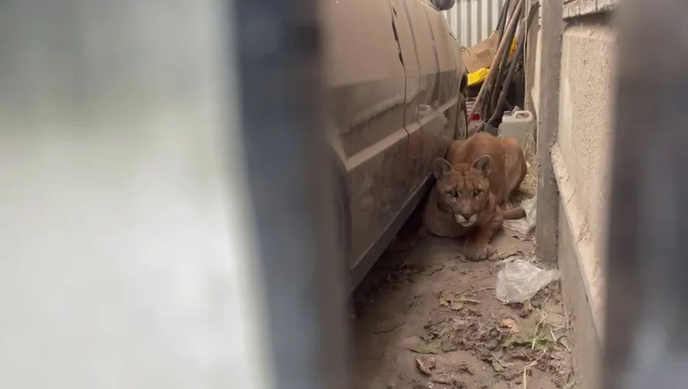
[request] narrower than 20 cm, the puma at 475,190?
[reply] No
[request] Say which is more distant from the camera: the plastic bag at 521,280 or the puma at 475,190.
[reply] In this photo, of the plastic bag at 521,280 and the puma at 475,190, the more distant one is the puma.
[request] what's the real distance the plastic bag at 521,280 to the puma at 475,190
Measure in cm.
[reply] The real-world distance between the plastic bag at 521,280 and the puma at 475,190 is approximately 54.0 cm.
